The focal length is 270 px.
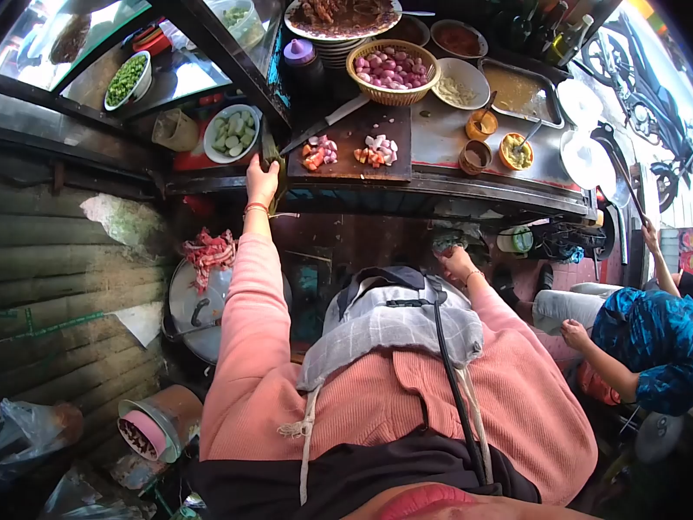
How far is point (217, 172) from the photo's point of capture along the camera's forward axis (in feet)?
2.087

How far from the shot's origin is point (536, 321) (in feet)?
2.994

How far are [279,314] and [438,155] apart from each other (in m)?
0.467

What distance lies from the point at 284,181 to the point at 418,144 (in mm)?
315

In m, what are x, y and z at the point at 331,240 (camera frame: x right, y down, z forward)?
(-0.076, -0.100, 1.397)

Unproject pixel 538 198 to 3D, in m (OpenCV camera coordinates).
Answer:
(0.451, -0.139, 0.487)

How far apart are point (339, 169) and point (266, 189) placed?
0.511ft

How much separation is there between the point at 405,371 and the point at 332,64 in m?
0.613

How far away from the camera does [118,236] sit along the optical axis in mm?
519

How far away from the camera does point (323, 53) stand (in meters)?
0.450

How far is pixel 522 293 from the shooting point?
1296 millimetres

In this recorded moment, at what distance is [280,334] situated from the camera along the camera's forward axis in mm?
358

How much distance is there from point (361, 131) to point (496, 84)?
1.314 feet

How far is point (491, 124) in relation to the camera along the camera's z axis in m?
0.487

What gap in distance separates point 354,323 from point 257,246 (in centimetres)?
21.6

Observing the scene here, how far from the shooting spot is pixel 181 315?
67.6 cm

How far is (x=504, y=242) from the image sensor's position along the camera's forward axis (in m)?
1.217

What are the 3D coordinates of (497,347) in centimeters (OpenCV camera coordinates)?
(15.0, 8.5, 22.1)
